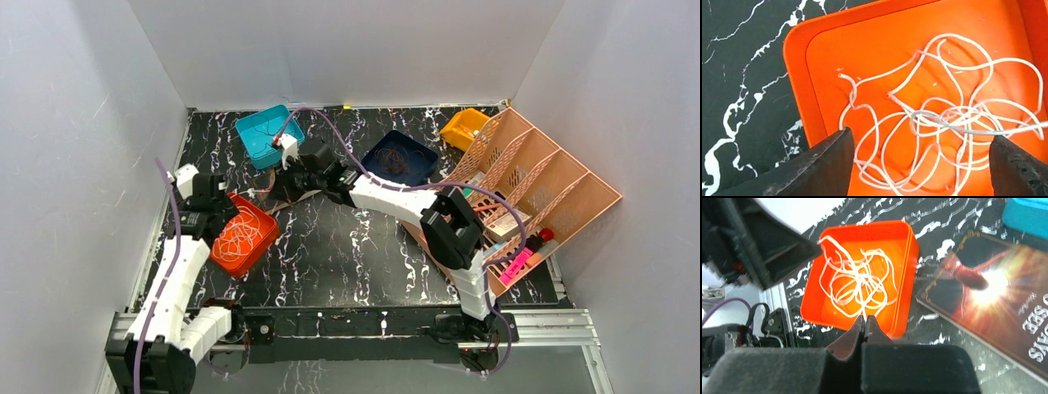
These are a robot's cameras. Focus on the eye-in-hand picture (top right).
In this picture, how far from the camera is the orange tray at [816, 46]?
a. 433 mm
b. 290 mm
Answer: b. 290 mm
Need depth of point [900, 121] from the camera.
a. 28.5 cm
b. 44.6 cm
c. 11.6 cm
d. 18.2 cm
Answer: a. 28.5 cm
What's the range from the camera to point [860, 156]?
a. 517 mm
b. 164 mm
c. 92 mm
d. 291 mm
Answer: d. 291 mm
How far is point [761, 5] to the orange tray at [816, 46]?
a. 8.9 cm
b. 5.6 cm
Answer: b. 5.6 cm
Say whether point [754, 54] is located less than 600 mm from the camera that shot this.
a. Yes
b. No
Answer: a. Yes
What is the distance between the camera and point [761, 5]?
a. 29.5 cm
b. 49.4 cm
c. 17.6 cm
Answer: a. 29.5 cm
